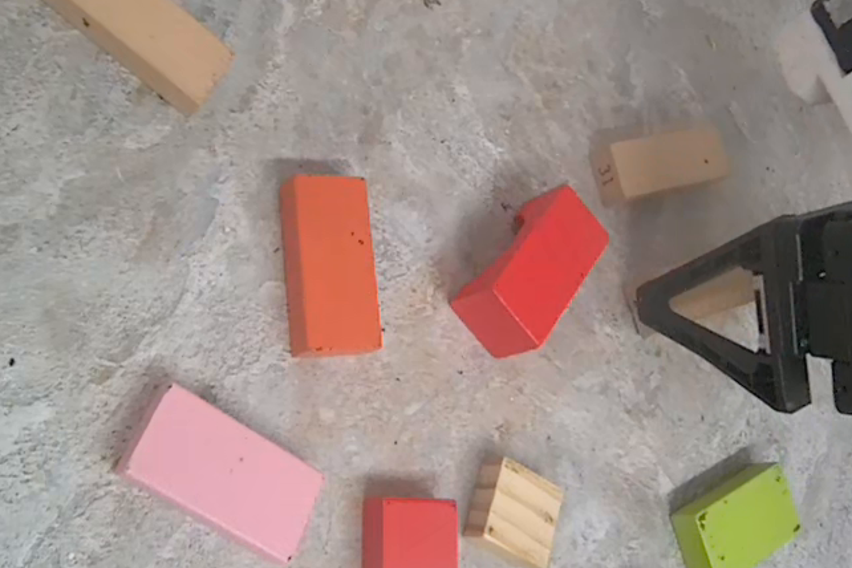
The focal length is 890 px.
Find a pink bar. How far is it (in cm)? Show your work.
Pixel: (198, 461)
Edge pixels: (145, 427), (308, 518)
Size in pixels = sqrt((308 - 145)^2 + (518 - 427)^2) = 187 px
Actual size: about 5.9 cm
Distance from the camera = focal length * actual size / size in pixels = 890 * 5.9 / 187 = 28.1 cm
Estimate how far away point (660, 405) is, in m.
0.40
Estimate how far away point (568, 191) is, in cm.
36.1
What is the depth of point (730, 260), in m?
0.35
